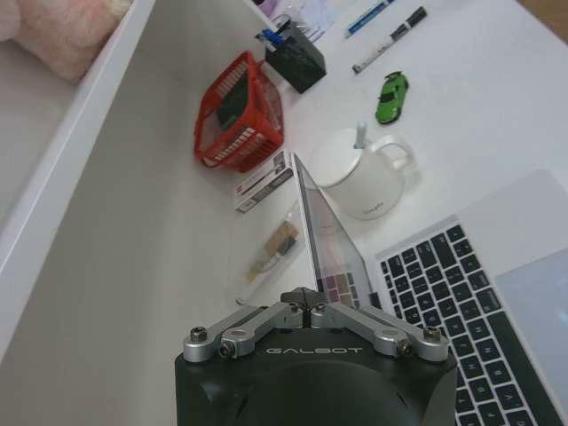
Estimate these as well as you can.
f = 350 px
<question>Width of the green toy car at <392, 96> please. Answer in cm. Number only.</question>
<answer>3.7</answer>
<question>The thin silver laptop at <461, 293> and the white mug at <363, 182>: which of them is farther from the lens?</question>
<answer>white mug</answer>
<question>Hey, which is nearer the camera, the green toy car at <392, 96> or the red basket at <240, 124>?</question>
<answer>green toy car</answer>
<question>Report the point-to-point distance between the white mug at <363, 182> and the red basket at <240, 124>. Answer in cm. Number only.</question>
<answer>31.2</answer>
